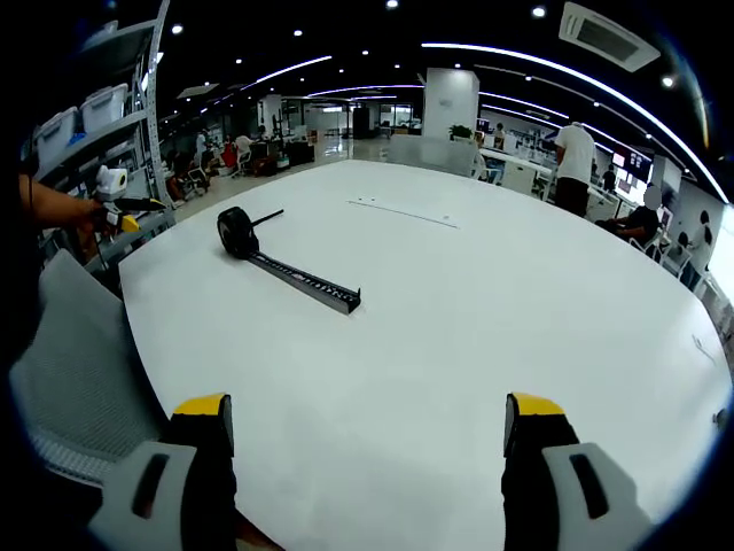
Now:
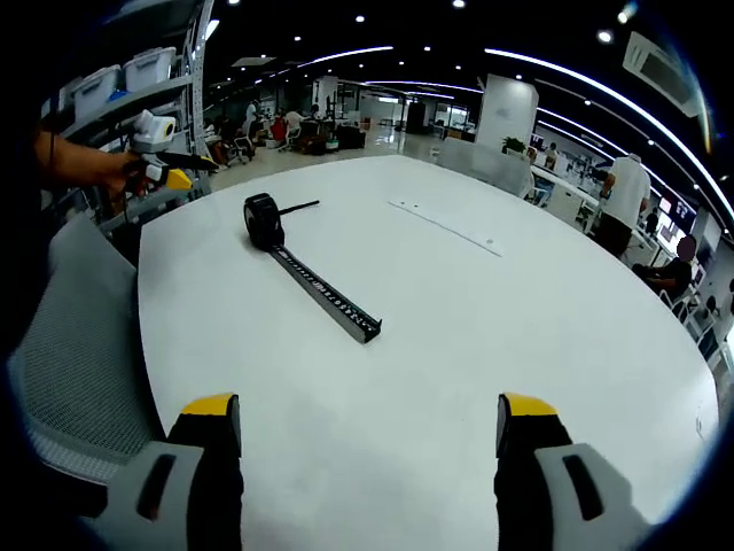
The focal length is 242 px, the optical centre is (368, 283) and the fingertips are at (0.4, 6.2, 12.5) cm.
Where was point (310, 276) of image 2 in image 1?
[288, 270]
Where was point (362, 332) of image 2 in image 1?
[344, 304]
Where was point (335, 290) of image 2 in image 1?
[314, 277]
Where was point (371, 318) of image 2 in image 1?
[350, 291]
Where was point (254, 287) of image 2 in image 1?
[238, 289]
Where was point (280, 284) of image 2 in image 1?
[261, 283]
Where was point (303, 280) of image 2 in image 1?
[283, 275]
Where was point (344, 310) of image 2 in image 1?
[325, 290]
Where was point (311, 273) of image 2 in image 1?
[289, 268]
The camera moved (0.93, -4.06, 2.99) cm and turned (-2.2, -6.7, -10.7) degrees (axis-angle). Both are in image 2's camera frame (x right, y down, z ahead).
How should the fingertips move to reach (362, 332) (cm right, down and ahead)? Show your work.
In image 1: (344, 304)
Lens distortion: small
Without the rotation = (344, 304) rotated by (2.2, 6.7, 10.7) degrees = (370, 292)
Shift in y = 292 - 332 = -40 px
Pixels from centre = 292 - 283 = 9 px
Depth = (focal length * move down - pixels from centre * move ahead) / shift = (242 * (-4.06) - 9 * 2.99) / (-40) = (-982.52 - 26.91) / (-40) = -1009.43 / (-40) = 25.2 cm
Right of the camera = (x - centre x) * depth / focal length = (362 - 368) * 25.2 / 242 = -0.6 cm
Down from the camera = (y - centre y) * depth / focal length = (332 - 283) * 25.2 / 242 = 5.1 cm
From the fingertips = (right, down, depth) - fingertips = (-0.6, 5.1, 25.2) - (0.4, 6.2, 12.5) = (-1.0, -1.1, 12.7) cm
Would closing now pinch that exact spot? no
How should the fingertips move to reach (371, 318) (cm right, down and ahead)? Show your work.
In image 1: (350, 291)
Lens distortion: small
Without the rotation = (350, 291) rotated by (2.2, 6.7, 10.7) degrees = (378, 281)
Shift in y = 281 - 318 = -37 px
Pixels from centre = 281 - 283 = -2 px
Depth = (focal length * move down - pixels from centre * move ahead) / shift = (242 * (-4.06) - (-2) * 2.99) / (-37) = (-982.52 - (-5.98)) / (-37) = -976.54 / (-37) = 26.4 cm
Right of the camera = (x - centre x) * depth / focal length = (371 - 368) * 26.4 / 242 = 0.3 cm
Down from the camera = (y - centre y) * depth / focal length = (318 - 283) * 26.4 / 242 = 3.8 cm
From the fingertips = (right, down, depth) - fingertips = (0.3, 3.8, 26.4) - (0.4, 6.2, 12.5) = (-0.1, -2.4, 13.9) cm
Would closing now pinch that exact spot? no
